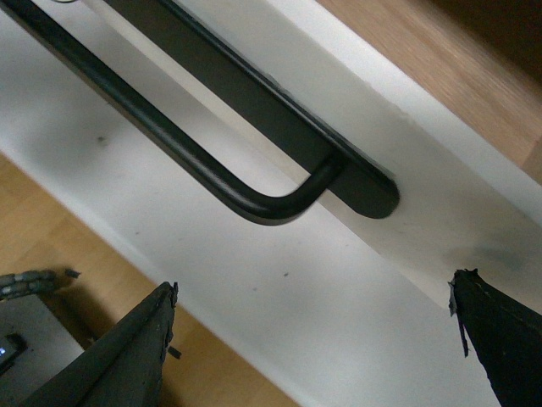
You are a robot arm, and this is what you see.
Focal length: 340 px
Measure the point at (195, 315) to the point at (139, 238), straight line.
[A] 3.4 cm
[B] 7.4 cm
B
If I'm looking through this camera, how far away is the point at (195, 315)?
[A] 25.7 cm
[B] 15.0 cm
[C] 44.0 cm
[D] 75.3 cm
A
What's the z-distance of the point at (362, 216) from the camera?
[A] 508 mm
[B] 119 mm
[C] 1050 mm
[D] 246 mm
B
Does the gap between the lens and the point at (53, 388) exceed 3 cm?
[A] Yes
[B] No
A
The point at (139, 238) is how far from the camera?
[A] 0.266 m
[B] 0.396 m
A
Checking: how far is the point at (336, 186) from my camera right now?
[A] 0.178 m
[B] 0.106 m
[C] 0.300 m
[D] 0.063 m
B
